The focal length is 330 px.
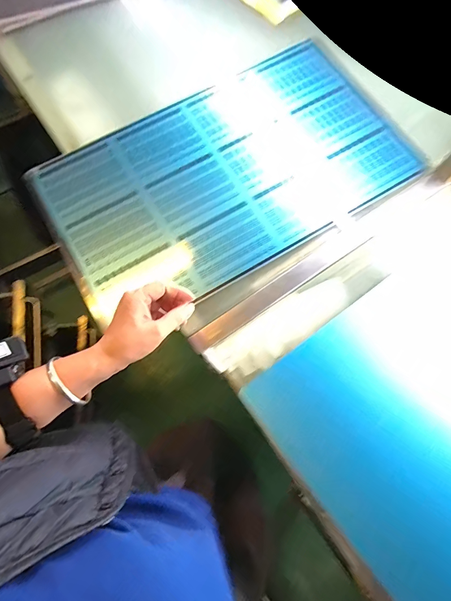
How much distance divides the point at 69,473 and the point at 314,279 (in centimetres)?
40.1

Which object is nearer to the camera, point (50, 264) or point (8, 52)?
point (8, 52)

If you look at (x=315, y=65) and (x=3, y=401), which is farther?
(x=315, y=65)

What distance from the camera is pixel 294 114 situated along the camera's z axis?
0.599 meters

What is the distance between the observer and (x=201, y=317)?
19.70 inches

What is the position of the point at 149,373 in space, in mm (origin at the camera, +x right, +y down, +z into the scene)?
(-280, 269, 1226)

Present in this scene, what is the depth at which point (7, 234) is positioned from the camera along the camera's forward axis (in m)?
1.564

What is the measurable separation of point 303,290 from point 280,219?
0.408 ft

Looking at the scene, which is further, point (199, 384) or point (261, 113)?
point (199, 384)

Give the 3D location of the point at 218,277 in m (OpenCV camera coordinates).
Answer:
(-0.011, -0.035, 0.513)

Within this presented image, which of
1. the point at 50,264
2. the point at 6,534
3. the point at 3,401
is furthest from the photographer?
the point at 50,264

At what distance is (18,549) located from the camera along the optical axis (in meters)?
0.168

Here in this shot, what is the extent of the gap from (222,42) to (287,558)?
1.463m

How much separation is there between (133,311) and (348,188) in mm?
419

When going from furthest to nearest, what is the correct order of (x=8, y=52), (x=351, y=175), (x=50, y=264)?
(x=50, y=264) > (x=8, y=52) > (x=351, y=175)

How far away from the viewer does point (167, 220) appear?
0.535 m

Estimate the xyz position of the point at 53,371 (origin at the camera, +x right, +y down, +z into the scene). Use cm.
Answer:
(-17.9, 7.4, 34.7)

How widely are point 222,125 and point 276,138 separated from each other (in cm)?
10.1

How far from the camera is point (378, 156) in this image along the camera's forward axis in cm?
56.9

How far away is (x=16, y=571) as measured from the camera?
0.161 metres

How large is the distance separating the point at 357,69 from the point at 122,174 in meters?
0.467

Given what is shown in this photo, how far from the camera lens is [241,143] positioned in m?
0.583

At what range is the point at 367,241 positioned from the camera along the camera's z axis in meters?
0.544
